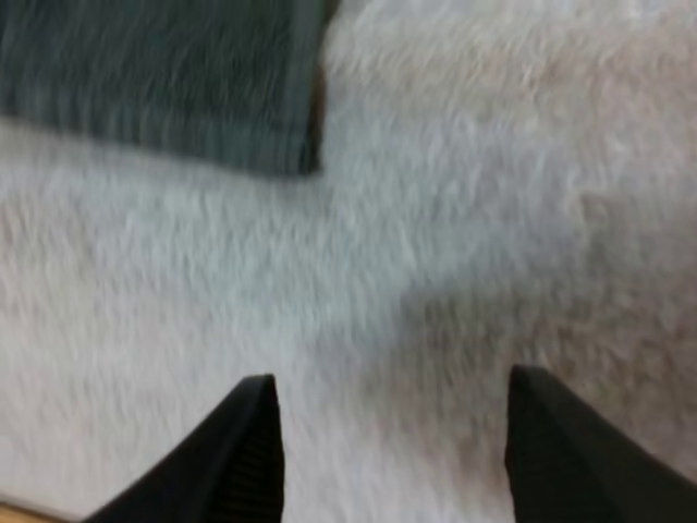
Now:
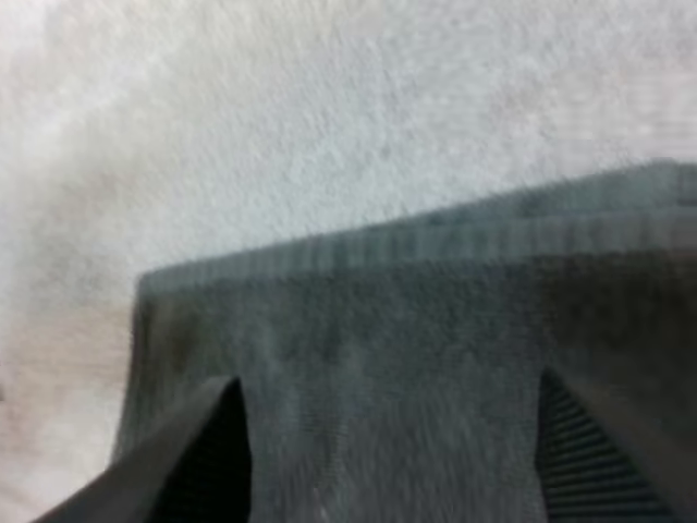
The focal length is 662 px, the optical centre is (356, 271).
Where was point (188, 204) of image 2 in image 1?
out of view
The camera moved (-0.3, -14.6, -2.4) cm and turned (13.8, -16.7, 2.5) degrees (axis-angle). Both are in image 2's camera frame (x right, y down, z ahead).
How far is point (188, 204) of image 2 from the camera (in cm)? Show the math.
Same point in image 1: out of view, so can't triangulate
Estimated depth: about 36.3 cm
